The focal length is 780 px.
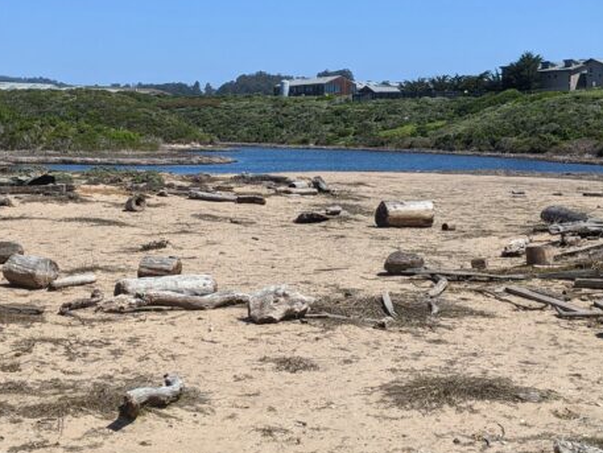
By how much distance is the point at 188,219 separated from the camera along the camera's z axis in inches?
720

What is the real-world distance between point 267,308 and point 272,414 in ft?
9.32

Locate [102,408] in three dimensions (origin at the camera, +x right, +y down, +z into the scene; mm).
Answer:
(-1669, 1521, 6531)

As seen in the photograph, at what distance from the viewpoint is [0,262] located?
11.8m

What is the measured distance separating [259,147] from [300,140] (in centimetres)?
645

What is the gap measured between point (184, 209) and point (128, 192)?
3.36 metres

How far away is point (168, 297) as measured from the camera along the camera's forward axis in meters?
9.77

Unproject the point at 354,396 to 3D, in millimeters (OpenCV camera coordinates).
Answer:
(465, 1511, 6991)

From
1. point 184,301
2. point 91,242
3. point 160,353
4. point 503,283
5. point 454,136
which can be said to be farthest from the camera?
point 454,136

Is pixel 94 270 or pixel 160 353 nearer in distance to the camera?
pixel 160 353

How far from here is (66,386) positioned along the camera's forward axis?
23.1ft

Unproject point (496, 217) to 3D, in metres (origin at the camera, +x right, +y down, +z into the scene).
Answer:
(5.03, -0.24, 20.34)

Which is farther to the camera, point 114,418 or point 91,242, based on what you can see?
point 91,242

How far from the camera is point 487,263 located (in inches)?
530

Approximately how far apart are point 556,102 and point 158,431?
7003cm

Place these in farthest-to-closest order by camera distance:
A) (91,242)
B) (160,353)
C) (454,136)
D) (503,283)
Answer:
(454,136) → (91,242) → (503,283) → (160,353)

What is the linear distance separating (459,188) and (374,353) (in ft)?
73.2

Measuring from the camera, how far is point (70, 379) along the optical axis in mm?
7230

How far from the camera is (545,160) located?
5248 cm

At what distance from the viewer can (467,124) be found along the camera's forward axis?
71857 millimetres

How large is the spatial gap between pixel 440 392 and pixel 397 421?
762 millimetres

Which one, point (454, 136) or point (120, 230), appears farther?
point (454, 136)

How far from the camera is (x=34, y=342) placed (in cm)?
833
